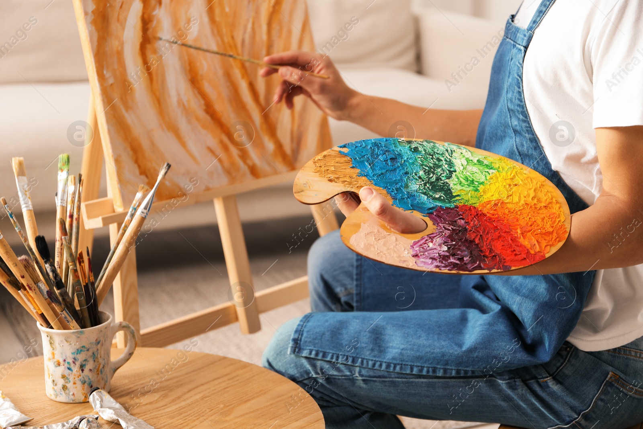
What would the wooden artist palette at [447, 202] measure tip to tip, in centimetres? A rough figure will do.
I'd say 36 cm.

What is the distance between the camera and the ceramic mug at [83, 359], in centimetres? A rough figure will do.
The camera is 103 cm from the ceramic mug at [83, 359].

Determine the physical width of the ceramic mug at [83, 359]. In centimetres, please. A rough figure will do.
That'd be about 12 cm.

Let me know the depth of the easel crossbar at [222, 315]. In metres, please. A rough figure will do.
Estimated at 1.53 m.

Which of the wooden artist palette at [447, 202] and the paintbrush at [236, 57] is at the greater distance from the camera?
I'd go with the paintbrush.

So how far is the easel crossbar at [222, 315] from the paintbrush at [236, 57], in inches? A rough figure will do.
Looks like 18 in.

